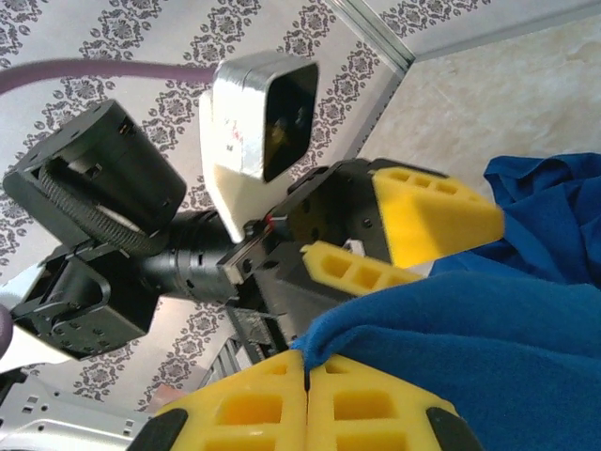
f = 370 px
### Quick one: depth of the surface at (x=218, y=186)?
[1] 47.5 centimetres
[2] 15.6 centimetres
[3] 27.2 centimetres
[2]

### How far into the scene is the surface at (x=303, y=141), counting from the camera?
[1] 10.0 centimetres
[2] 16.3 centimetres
[2]

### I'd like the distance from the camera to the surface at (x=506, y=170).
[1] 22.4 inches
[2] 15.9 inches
[2]

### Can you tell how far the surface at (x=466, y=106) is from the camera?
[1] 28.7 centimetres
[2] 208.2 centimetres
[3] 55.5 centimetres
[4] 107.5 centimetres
[3]

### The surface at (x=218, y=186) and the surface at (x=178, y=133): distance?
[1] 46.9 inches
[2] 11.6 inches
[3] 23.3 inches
[3]

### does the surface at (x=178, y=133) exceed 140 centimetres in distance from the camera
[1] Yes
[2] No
[2]

